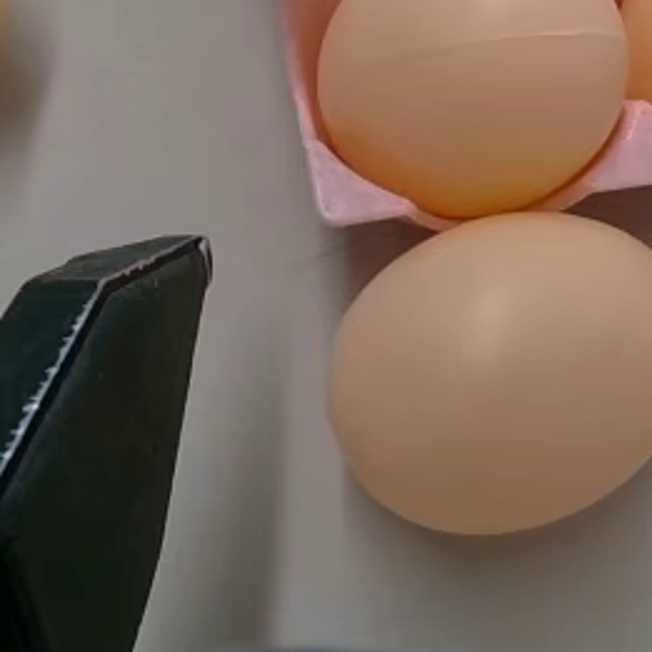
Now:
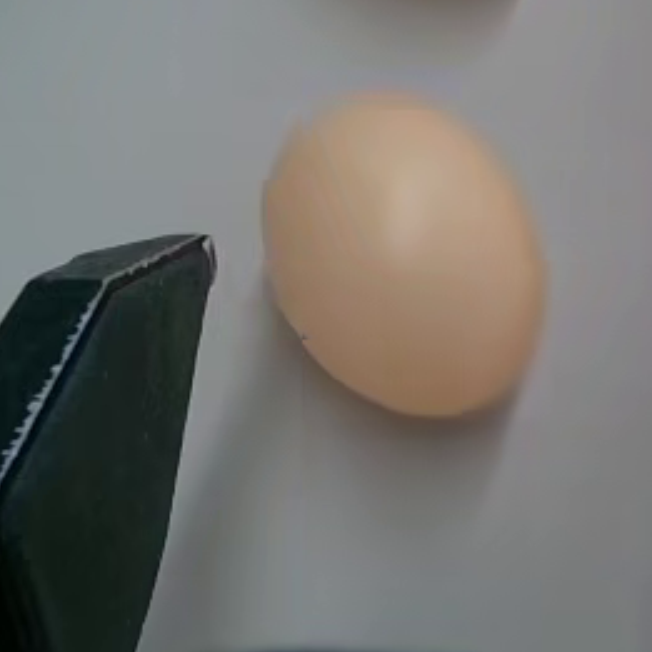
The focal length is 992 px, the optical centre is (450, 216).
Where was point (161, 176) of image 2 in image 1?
out of view
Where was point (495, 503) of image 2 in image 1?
[30, 196]
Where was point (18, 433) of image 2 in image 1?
on the gripper
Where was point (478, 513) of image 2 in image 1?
[10, 208]
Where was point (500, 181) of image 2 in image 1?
out of view
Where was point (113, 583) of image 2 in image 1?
on the gripper
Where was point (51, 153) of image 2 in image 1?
out of view
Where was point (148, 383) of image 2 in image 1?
on the gripper
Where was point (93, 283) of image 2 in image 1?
on the gripper
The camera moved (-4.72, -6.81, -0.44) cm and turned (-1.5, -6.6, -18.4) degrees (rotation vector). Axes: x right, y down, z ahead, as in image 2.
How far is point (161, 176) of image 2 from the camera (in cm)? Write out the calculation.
In image 1: out of view, so can't triangulate
Depth by eye ≈ 16.6 cm
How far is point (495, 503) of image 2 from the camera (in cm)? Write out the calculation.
In image 1: (30, 196)
Lens distortion: small
Corrected for the turn = (30, 196) rotated by (1.5, 6.6, 18.4) degrees = (187, 63)
Shift in y = 63 − 503 = -440 px
Pixels from centre = 63 − 216 = -153 px
Depth = (focal length × move down − pixels from centre × move ahead) / shift = (992 × (-6.81) − (-153) × (-0.44)) / (-440) = (-6755.52 − 67.32) / (-440) = -6822.84 / (-440) = 15.5 cm
